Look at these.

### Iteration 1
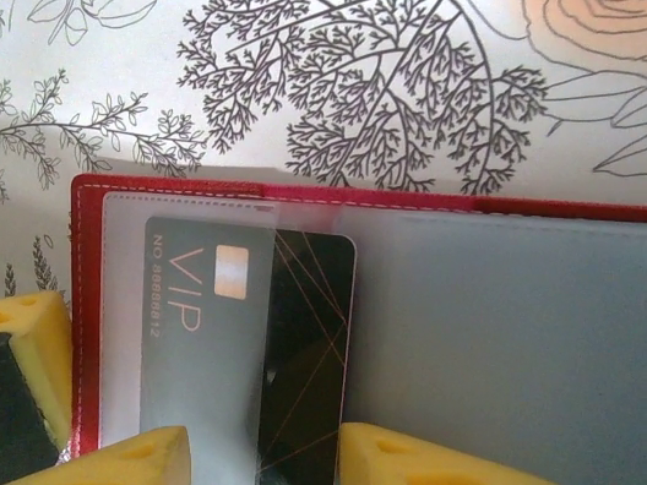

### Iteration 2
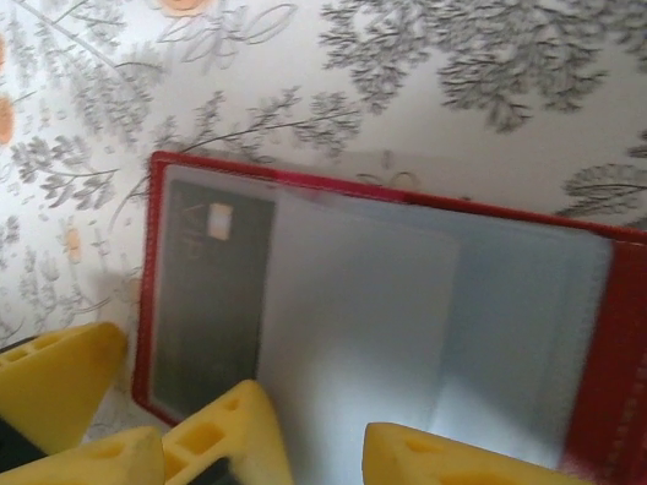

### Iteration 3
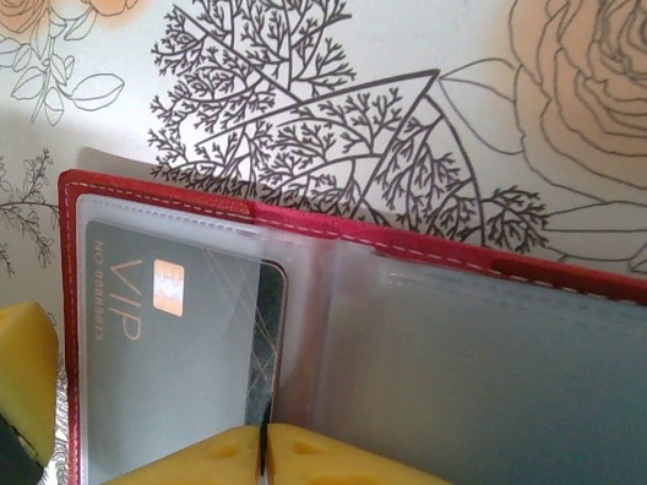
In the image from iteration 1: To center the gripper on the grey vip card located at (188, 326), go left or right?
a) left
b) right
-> a) left

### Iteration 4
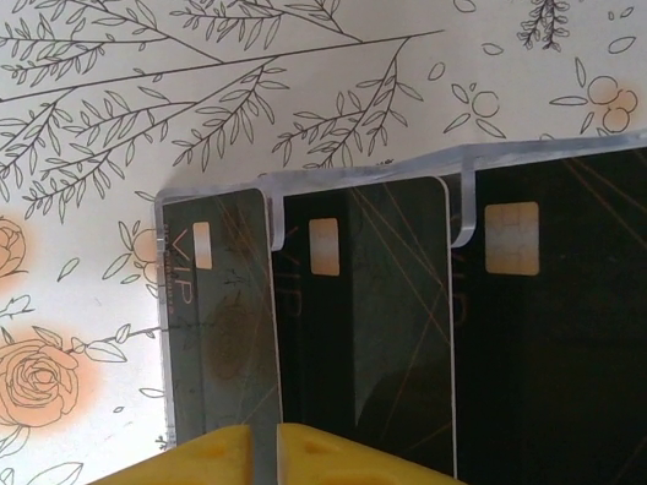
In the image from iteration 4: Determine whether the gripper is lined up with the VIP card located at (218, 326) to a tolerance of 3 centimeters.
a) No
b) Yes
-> b) Yes
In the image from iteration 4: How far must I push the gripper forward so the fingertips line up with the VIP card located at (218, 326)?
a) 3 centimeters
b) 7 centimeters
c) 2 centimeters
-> a) 3 centimeters
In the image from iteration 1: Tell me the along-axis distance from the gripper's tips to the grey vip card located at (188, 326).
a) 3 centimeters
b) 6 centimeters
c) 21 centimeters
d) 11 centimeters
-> a) 3 centimeters
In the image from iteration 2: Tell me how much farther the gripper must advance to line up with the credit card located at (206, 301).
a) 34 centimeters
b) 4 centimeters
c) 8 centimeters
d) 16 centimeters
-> c) 8 centimeters
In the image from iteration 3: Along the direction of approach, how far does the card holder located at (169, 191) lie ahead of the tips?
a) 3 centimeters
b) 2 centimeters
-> a) 3 centimeters
